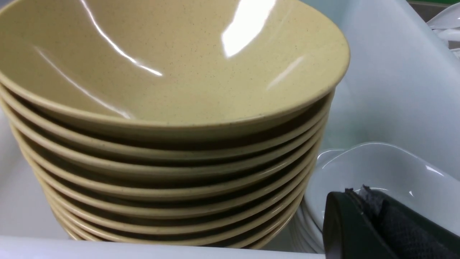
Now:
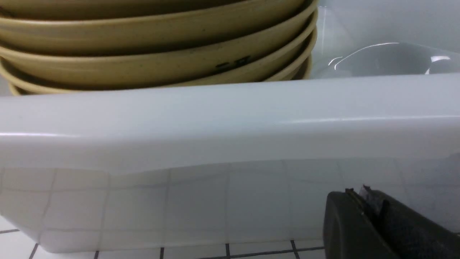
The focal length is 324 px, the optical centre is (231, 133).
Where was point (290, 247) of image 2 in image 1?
out of view
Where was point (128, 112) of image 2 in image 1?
out of view
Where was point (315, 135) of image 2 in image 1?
out of view
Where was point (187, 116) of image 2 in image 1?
out of view
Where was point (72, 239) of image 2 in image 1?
out of view
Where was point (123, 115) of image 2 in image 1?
out of view
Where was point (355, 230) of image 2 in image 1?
on the gripper
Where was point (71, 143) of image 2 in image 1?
out of view
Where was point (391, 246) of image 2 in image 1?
on the gripper
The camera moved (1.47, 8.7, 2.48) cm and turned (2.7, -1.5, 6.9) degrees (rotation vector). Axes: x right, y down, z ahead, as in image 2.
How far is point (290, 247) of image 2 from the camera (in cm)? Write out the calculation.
In image 1: out of view, so can't triangulate
Depth by eye ≈ 25.3 cm
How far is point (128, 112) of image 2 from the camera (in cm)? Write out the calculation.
In image 1: out of view, so can't triangulate
Depth by eye ≈ 12.7 cm
